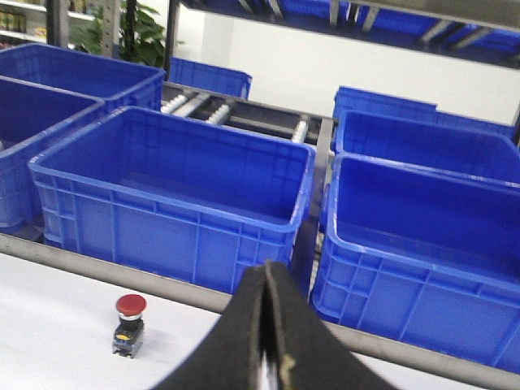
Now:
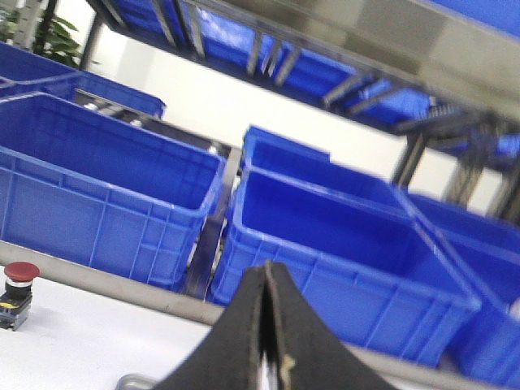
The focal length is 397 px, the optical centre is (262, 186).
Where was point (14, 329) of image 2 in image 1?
[132, 356]
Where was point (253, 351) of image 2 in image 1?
on the gripper
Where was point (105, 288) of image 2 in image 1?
[210, 302]
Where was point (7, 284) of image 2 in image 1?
[120, 318]
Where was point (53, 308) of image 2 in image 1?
[165, 328]
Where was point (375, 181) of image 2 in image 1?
[496, 142]
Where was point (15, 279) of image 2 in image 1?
[127, 314]
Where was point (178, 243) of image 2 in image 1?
[273, 258]
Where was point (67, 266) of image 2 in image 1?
[173, 283]
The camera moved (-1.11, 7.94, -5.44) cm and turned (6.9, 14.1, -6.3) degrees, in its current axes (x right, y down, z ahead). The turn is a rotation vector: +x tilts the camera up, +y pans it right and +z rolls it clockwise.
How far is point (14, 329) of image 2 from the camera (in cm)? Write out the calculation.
Same point in image 1: (132, 356)
Lens distortion: small
With the camera's turn undone = (132, 356) rotated by (-6.9, -14.1, 6.3) degrees = (-28, 419)
Shift in y = 419 − 329 = 90 px
Pixels from centre = 419 − 186 = 233 px
Depth = (focal length × move down − pixels from centre × move ahead) / shift = (397 × 7.94 − 233 × (-5.44)) / 90 = (3152.18 − (-1267.52)) / 90 = 4419.7 / 90 = 49.1 cm
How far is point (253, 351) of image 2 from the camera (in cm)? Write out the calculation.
Same point in image 1: it moves with the camera, so can't triangulate
Estimated depth ≈ 7.3 cm
